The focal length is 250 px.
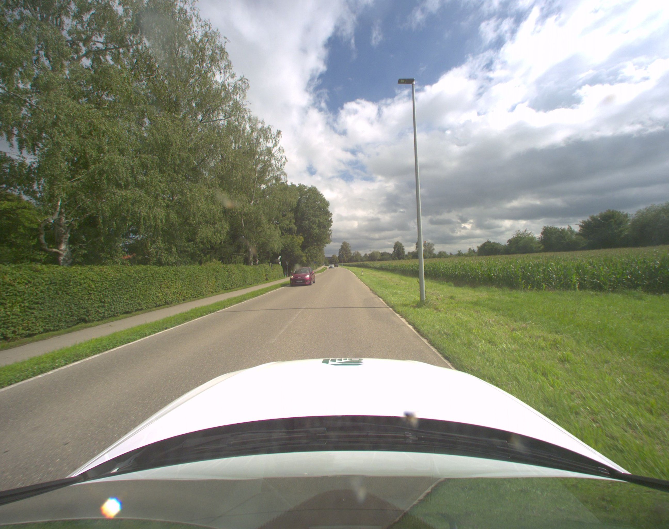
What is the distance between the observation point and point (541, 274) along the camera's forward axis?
12860mm

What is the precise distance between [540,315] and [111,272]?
54.0 ft

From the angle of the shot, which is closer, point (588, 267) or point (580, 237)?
point (588, 267)

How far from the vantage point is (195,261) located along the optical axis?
21.6 metres

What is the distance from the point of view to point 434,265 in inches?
970

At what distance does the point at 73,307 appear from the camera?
9.61 meters

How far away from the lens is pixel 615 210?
5815cm

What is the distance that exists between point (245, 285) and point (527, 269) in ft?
78.2

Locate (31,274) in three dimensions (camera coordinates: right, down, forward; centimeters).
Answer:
(-1051, 40, 856)

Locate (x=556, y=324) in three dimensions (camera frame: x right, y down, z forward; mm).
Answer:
(5036, 1414, 5813)

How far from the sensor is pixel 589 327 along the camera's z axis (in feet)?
17.7

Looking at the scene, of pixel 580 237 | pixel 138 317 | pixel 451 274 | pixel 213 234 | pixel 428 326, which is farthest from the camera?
pixel 580 237

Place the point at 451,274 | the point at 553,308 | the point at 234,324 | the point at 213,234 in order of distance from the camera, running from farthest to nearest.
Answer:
the point at 451,274
the point at 213,234
the point at 553,308
the point at 234,324

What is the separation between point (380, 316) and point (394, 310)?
3.62 feet

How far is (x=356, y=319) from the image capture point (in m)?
6.93

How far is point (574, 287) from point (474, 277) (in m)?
5.37

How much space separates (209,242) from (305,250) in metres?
39.8

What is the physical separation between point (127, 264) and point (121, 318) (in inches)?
175

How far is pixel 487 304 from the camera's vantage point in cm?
859

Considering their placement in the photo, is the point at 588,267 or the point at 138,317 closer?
the point at 138,317

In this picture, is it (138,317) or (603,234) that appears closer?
(138,317)

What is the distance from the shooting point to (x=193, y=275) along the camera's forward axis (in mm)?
17350

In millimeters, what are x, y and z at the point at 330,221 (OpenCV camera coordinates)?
(-2238, -10347, 63564)
